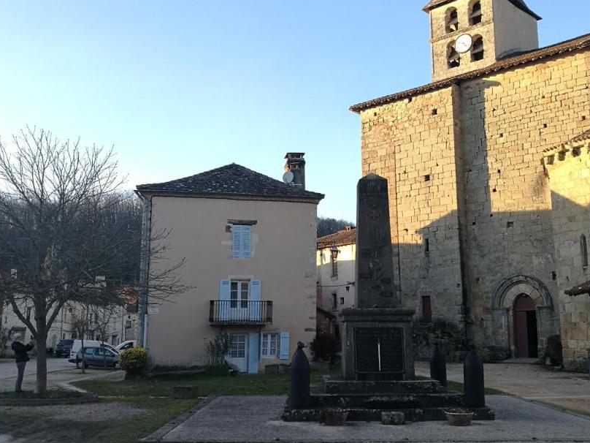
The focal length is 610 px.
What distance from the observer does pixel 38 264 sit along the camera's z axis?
12.3 m

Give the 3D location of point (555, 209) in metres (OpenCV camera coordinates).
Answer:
(8.83, -0.41, 20.40)

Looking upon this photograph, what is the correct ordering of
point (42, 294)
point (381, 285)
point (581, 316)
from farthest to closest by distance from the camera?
point (581, 316)
point (42, 294)
point (381, 285)

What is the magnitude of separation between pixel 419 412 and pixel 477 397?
3.17ft

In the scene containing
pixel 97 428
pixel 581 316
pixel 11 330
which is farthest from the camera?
pixel 11 330

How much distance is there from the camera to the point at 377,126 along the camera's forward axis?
27.8 metres

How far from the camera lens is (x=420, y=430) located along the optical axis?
8.21 meters

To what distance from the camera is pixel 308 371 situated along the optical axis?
30.3ft

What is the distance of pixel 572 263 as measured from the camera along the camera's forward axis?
1941 cm

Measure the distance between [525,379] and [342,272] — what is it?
22902 millimetres

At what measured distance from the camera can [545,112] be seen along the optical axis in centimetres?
2308

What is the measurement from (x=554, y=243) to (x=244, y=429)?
52.0ft

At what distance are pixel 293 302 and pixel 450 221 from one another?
26.0 feet

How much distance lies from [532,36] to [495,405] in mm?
24478

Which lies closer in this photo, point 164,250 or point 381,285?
point 381,285

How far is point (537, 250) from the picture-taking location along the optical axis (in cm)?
2272

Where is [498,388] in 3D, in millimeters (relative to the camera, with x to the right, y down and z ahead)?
(4705, 3861, 13915)

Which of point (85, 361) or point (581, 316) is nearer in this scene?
point (581, 316)

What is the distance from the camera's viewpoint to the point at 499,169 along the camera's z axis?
24165 mm

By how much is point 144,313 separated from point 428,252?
11952 millimetres

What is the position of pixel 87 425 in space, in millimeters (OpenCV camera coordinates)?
(-3053, 3003, 8929)

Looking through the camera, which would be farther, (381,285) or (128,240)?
(128,240)

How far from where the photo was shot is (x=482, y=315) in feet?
78.5
